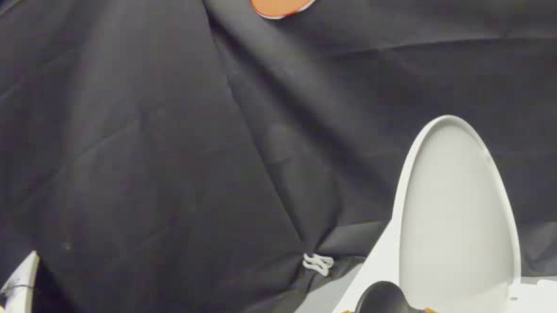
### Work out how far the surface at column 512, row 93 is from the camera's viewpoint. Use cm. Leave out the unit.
63.8

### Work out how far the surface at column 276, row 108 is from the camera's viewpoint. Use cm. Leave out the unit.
118.5

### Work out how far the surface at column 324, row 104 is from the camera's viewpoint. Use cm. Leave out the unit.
104.0

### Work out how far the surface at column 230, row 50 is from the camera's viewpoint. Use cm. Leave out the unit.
118.7

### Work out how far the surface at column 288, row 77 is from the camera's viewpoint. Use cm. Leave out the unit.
107.1

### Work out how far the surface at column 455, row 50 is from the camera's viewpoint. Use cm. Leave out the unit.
69.4

